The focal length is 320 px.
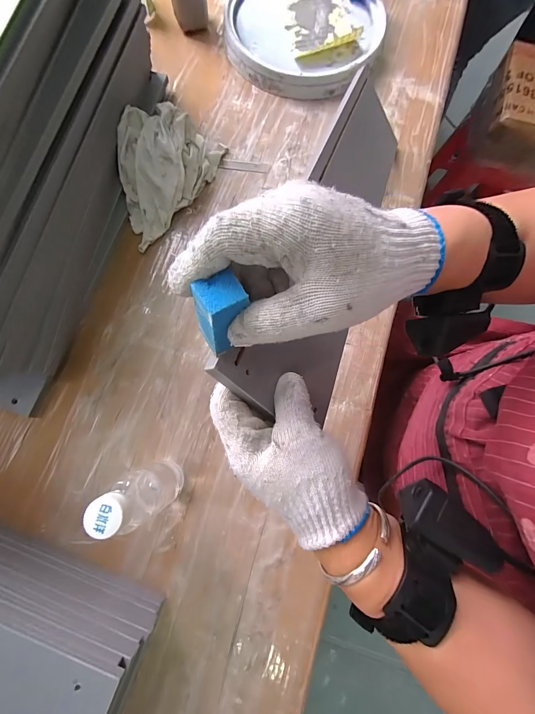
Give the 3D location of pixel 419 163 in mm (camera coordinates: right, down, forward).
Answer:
(270, -343, 564)

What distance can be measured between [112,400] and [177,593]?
265mm

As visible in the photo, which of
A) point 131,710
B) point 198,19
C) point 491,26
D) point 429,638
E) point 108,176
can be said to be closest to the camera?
point 429,638

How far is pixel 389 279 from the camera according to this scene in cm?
17.0

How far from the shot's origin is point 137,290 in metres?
0.491

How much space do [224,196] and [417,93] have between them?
16.59 inches

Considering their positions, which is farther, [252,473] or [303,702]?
[303,702]

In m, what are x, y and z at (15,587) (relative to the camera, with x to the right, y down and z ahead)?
(-0.250, 0.228, 0.312)

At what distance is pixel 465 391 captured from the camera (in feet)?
1.129

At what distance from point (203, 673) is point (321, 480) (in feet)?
1.209

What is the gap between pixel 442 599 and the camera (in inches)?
7.68

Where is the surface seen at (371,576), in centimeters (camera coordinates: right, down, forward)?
(6.4, 13.7, 19.8)

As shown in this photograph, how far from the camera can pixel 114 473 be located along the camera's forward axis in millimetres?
431

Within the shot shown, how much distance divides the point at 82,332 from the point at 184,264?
38.4 centimetres

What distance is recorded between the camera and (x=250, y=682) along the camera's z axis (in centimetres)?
37.7

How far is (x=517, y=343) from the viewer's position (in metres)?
0.356

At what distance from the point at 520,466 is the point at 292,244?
0.641 feet

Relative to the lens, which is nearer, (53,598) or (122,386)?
(53,598)

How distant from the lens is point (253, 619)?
392 millimetres

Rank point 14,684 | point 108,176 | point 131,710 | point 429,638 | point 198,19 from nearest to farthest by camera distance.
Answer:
point 429,638, point 14,684, point 131,710, point 108,176, point 198,19

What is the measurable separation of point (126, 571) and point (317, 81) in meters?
0.813

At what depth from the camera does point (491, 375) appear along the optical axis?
340 mm

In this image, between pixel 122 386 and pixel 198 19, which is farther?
pixel 198 19
